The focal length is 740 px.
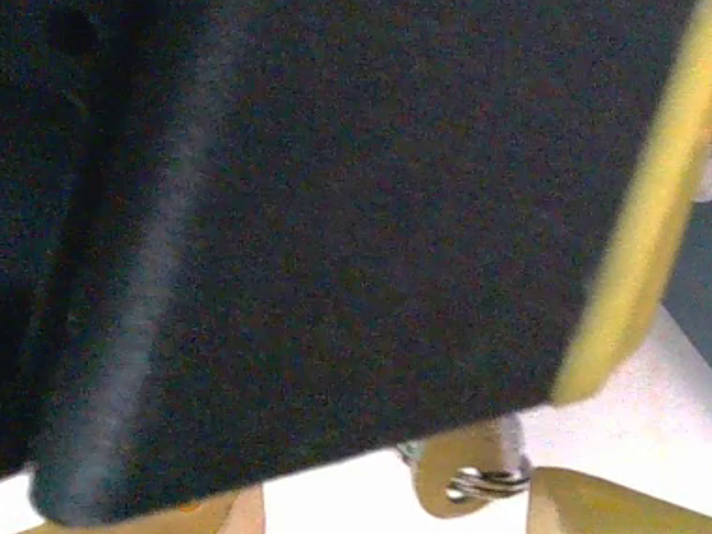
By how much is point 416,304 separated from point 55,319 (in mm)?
23

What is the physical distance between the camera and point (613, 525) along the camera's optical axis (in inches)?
2.91

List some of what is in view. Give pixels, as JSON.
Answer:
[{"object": "key", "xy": [465, 473]}]

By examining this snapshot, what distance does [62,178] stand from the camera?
0.05 metres

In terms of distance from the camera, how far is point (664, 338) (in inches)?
6.14

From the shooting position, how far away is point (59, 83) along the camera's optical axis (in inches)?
1.68

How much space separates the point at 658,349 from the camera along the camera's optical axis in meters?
0.16

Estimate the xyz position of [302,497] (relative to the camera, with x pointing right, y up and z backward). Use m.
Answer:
(-0.012, -0.051, -0.167)

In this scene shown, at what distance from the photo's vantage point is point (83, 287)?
0.144ft

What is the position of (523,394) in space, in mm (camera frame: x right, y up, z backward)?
(12, -9, -55)

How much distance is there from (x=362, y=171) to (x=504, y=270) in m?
0.01

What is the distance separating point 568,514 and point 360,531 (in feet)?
0.32

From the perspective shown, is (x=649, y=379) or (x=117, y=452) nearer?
(x=117, y=452)

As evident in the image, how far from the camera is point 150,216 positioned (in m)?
0.04

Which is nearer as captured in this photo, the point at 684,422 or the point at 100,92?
the point at 100,92

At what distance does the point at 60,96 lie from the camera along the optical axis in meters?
0.04

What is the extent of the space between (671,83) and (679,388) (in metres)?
0.12
